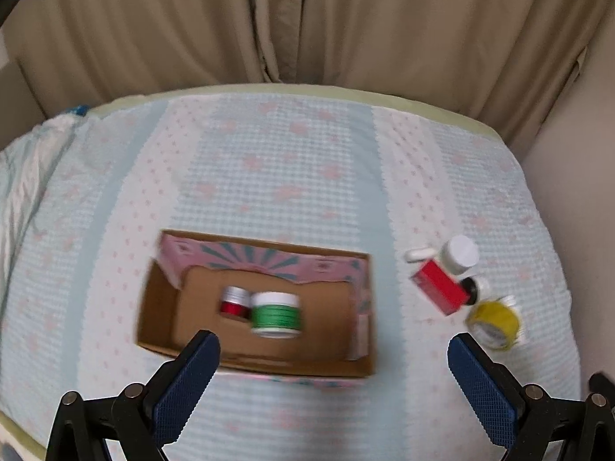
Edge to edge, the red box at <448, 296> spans 5.1 cm.
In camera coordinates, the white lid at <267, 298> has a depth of 35.3 cm.
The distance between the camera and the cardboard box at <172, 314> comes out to 35.9 cm.
